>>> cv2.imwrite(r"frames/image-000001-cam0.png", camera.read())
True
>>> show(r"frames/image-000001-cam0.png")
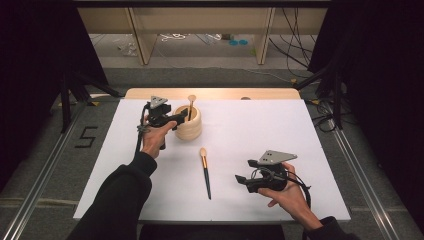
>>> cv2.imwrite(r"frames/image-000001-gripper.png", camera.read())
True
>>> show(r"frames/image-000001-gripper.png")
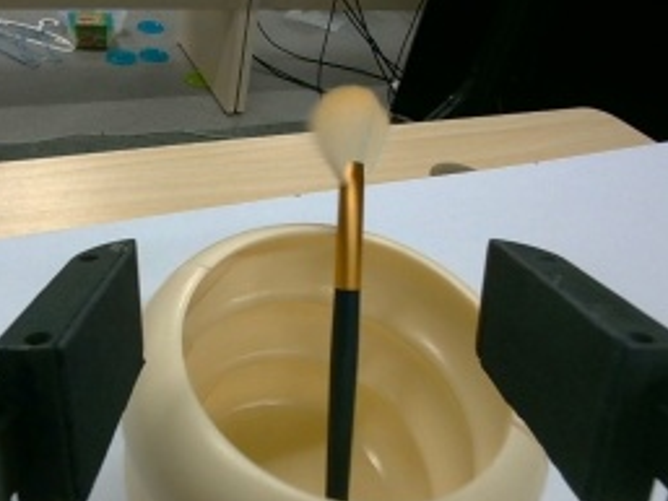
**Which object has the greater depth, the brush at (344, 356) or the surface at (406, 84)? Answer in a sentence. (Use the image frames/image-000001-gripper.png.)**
Of the brush at (344, 356) and the surface at (406, 84), the camera is farther from the surface at (406, 84).

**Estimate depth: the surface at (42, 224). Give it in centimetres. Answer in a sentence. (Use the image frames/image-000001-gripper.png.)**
Seen from the camera, the surface at (42, 224) lies at a depth of 30.5 centimeters.

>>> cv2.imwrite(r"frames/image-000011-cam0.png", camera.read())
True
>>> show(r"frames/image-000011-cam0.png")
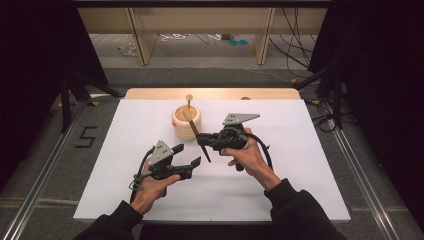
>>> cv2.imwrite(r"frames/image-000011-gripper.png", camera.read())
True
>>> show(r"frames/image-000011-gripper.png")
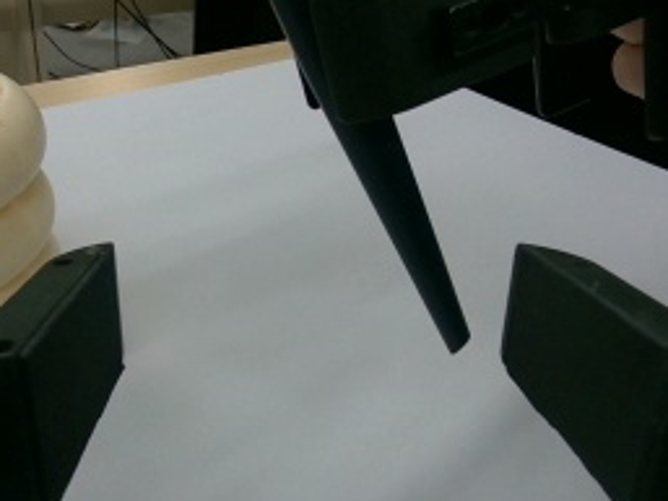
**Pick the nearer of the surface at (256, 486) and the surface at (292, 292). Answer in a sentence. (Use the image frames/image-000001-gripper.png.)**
Out of the surface at (256, 486) and the surface at (292, 292), closest to the camera is the surface at (256, 486).

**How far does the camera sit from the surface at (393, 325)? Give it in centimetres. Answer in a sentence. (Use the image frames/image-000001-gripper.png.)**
Seen from the camera, the surface at (393, 325) lies at a depth of 17.4 centimeters.

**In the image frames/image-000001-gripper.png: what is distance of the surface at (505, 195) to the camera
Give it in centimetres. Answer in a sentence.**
From the lens, the surface at (505, 195) is about 39.4 centimeters away.

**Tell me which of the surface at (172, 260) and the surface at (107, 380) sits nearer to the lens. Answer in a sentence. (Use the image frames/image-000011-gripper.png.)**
In the comparison between the surface at (172, 260) and the surface at (107, 380), the closer to the camera is the surface at (107, 380).

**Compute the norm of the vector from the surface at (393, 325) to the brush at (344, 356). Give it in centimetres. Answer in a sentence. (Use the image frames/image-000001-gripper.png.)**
The estimated distance from the brush at (344, 356) to the surface at (393, 325) is 3.7 centimeters.

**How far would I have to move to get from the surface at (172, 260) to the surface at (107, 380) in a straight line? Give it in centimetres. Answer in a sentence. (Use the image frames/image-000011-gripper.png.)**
Measured in 3D, the distance from the surface at (172, 260) to the surface at (107, 380) is 19.8 centimeters.

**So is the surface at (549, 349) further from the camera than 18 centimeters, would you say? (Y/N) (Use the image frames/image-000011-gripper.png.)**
N

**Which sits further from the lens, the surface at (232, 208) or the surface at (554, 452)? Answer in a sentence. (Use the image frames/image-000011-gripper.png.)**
Of the surface at (554, 452) and the surface at (232, 208), the camera is farther from the surface at (232, 208).

